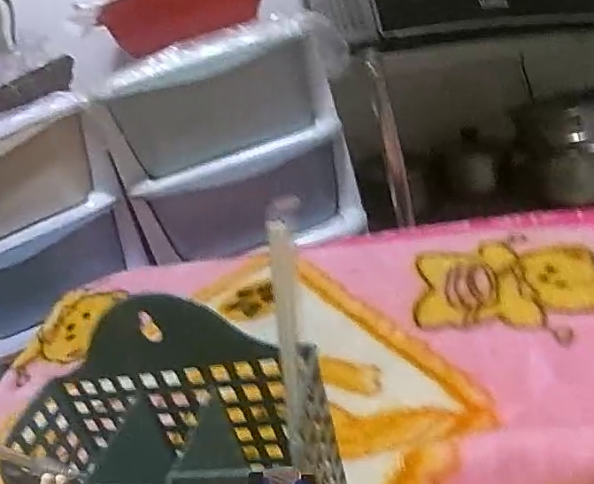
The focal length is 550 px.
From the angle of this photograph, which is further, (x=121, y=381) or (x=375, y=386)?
(x=375, y=386)

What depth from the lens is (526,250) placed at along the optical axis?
0.563m

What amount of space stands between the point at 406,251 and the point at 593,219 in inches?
9.47

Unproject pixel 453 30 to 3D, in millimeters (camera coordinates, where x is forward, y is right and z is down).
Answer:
(780, 239, -337)

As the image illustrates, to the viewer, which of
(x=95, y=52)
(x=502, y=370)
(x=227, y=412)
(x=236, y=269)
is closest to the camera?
(x=227, y=412)

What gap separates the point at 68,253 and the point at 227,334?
633 millimetres

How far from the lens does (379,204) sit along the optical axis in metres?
1.056

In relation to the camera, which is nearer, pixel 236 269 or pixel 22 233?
pixel 236 269

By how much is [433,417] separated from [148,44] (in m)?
0.709

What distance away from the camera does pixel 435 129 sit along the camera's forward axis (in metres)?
1.220

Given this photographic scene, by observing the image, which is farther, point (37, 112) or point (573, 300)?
point (37, 112)

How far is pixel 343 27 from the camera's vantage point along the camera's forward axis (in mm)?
912

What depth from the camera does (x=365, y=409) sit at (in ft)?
1.275

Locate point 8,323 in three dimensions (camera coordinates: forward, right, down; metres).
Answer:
(0.829, -0.492, 0.121)

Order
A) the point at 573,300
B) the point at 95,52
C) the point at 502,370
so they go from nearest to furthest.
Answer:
the point at 502,370, the point at 573,300, the point at 95,52

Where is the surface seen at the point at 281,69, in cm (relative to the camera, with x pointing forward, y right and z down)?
(78.4, -2.1, -25.9)

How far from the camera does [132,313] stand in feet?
0.912

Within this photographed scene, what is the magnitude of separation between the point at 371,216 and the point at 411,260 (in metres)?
0.434

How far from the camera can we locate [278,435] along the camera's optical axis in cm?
28.8

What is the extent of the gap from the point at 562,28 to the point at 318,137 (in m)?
0.465

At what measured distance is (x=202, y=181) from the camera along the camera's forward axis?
78.5cm

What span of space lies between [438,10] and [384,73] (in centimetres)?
14.2

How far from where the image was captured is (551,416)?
33.0 centimetres
